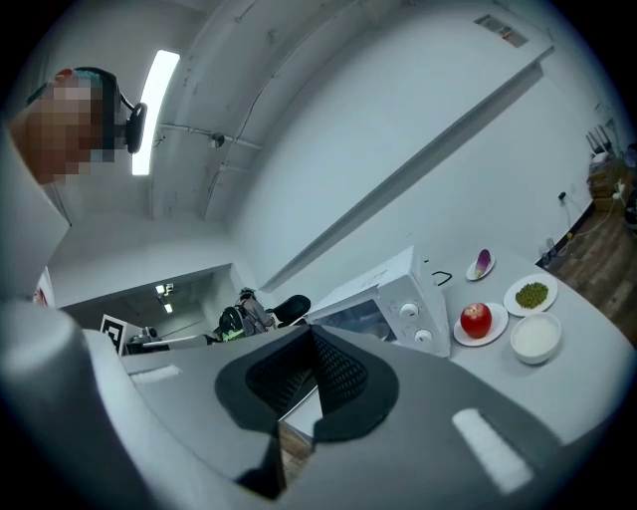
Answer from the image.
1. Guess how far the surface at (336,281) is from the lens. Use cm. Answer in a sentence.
The surface at (336,281) is at a depth of 178.2 cm.
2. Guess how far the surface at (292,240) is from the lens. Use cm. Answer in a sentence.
The surface at (292,240) is at a depth of 185.0 cm.
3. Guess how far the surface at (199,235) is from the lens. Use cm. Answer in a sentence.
The surface at (199,235) is at a depth of 228.5 cm.
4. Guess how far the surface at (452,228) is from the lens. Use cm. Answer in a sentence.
The surface at (452,228) is at a depth of 101.9 cm.
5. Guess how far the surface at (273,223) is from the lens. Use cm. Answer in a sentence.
The surface at (273,223) is at a depth of 198.3 cm.
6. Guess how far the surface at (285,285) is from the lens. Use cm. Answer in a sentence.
The surface at (285,285) is at a depth of 230.9 cm.
